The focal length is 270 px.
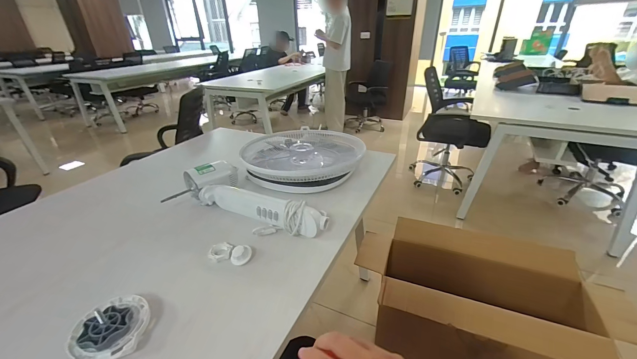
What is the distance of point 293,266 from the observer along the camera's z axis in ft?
2.079

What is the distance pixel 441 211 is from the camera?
2454 millimetres

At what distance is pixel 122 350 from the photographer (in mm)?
452

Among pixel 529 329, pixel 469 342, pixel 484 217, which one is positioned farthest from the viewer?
pixel 484 217

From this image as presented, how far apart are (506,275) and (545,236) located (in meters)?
1.273

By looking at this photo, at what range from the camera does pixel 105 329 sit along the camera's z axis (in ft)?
1.500

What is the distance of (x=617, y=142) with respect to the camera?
1.540 meters

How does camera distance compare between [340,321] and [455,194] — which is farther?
[455,194]

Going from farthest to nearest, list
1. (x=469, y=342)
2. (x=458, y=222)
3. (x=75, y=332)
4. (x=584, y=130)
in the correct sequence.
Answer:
(x=458, y=222) → (x=584, y=130) → (x=469, y=342) → (x=75, y=332)

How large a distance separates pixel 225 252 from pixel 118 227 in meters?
0.762

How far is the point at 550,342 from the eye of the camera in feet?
2.484

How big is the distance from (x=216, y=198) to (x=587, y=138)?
80.75 inches

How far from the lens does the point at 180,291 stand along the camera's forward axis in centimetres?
57.7

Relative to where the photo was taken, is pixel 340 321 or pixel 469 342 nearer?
pixel 469 342

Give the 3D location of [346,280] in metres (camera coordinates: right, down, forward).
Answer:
(0.155, 0.552, 1.500)

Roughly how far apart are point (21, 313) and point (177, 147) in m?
0.997

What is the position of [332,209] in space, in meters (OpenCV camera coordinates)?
(0.042, 0.092, 0.836)

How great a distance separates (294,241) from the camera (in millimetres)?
701

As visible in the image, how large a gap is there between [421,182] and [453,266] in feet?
5.026

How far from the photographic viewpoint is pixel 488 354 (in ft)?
2.849

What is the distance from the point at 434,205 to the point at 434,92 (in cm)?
100.3

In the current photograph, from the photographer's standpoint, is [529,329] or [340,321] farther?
[340,321]

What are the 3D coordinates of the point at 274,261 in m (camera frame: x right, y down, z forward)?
(-0.104, 0.194, 0.647)
